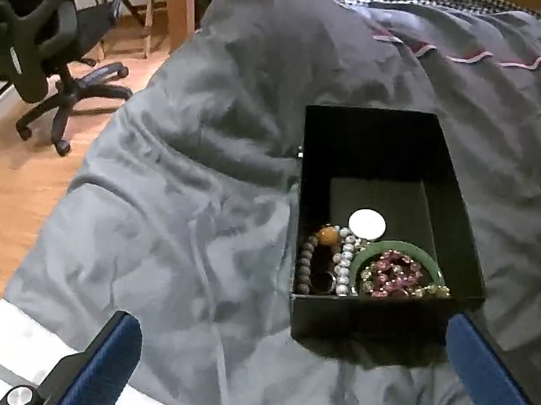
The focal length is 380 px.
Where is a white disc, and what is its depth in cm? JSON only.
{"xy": [367, 223], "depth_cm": 30.9}
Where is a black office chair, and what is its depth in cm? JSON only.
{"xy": [34, 5], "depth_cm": 93.0}
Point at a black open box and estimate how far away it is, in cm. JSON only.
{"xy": [384, 315], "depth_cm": 21.8}
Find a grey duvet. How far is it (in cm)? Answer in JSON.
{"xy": [207, 235], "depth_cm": 27.2}
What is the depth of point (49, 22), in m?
0.989
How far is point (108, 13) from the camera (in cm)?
125.6
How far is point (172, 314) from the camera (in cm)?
23.4
